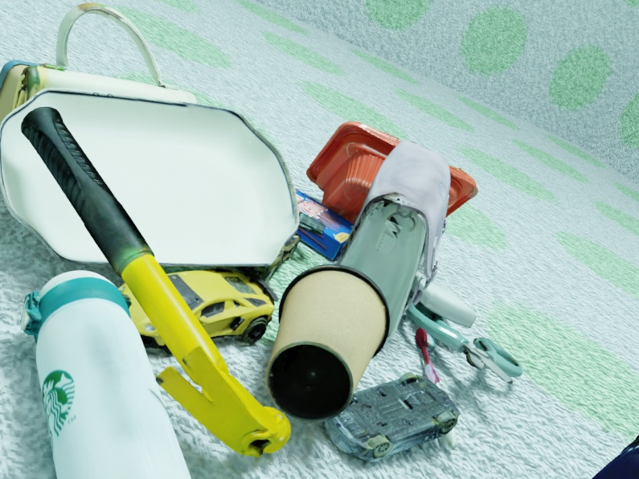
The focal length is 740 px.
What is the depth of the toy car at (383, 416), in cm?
57.3
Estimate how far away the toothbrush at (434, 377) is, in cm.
67.8
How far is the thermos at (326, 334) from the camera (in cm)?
56.4
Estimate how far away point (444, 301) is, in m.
0.809
